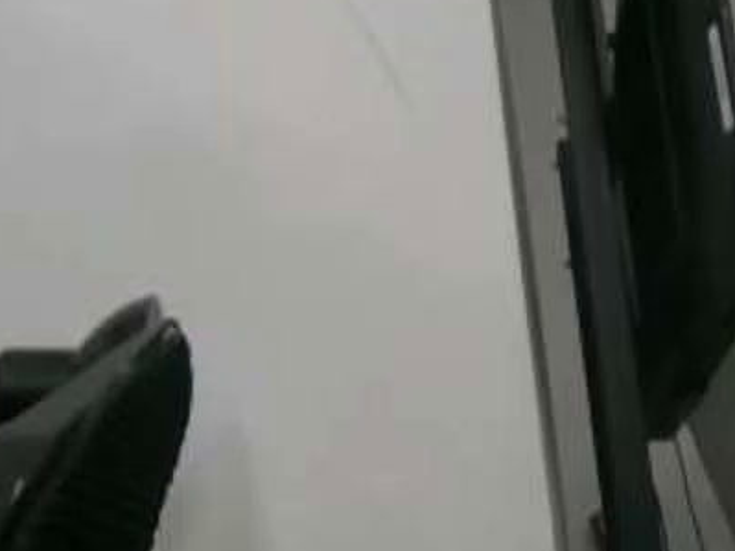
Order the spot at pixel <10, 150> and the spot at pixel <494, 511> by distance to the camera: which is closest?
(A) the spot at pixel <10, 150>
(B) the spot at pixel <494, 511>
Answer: (B) the spot at pixel <494, 511>
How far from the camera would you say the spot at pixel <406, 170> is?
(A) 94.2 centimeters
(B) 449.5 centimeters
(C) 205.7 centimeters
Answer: (A) 94.2 centimeters
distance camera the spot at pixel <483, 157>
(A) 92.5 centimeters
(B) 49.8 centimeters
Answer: (A) 92.5 centimeters
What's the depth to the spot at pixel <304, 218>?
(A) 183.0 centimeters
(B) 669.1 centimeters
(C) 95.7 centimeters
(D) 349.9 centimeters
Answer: (C) 95.7 centimeters
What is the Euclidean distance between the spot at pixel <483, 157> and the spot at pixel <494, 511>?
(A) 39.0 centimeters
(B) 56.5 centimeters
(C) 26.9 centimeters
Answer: (C) 26.9 centimeters
